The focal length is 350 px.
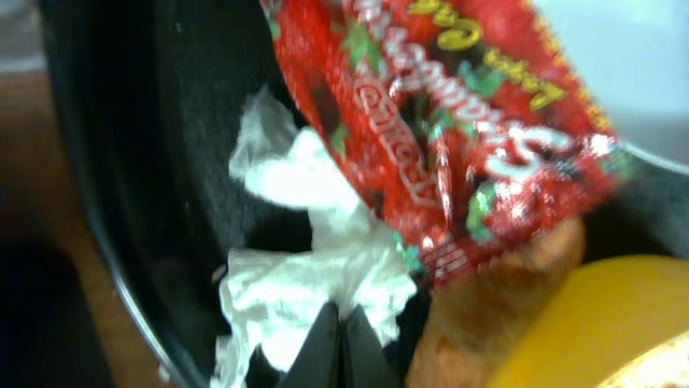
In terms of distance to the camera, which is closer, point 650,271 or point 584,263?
point 650,271

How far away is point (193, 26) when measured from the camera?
95 millimetres

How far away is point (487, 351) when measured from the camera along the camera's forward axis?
0.309 ft

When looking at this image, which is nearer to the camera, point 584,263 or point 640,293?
point 640,293

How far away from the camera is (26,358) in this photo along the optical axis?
120 millimetres

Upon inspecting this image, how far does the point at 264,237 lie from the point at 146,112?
49mm

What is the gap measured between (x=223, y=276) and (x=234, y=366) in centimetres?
2.9

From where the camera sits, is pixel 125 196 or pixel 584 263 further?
pixel 584 263

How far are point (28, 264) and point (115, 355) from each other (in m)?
0.04

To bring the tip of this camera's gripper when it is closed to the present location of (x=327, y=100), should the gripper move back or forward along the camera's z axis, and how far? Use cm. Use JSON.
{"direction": "back", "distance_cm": 2.3}

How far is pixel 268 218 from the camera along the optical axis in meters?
0.11

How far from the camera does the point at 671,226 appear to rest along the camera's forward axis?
119 millimetres

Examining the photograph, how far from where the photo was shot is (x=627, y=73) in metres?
0.10

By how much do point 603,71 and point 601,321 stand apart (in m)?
0.07

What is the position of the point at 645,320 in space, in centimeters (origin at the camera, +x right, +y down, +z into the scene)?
(6.7, 2.8, 7.8)

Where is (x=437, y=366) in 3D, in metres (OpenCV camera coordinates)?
(0.027, 0.050, 0.101)

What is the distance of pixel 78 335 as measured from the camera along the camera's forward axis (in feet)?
0.39

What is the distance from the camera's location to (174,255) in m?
0.10

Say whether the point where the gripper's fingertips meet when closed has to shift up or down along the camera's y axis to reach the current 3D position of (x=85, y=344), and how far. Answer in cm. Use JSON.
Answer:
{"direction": "down", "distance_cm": 1.8}

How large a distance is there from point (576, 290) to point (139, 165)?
0.13 m

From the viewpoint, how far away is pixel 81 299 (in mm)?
116

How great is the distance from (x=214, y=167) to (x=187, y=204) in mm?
14

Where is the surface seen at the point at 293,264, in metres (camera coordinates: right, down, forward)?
(-0.016, 0.022, 0.108)

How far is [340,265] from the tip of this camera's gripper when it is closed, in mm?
16

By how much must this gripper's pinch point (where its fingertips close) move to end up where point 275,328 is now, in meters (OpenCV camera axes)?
(-0.021, 0.009, 0.016)
